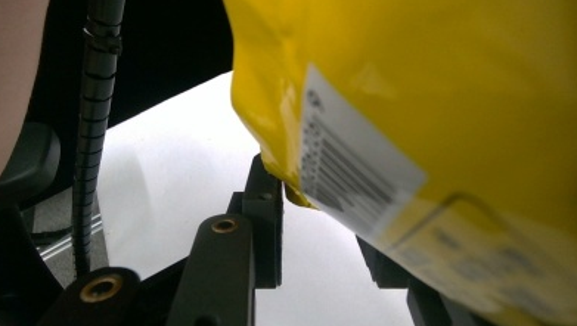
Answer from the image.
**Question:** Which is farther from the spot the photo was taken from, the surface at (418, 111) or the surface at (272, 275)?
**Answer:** the surface at (272, 275)

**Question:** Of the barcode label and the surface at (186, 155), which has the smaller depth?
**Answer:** the barcode label

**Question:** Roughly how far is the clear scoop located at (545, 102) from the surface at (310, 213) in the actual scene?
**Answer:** This image doesn't seem to have a clear scoop in it.

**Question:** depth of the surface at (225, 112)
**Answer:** 36.4 centimetres

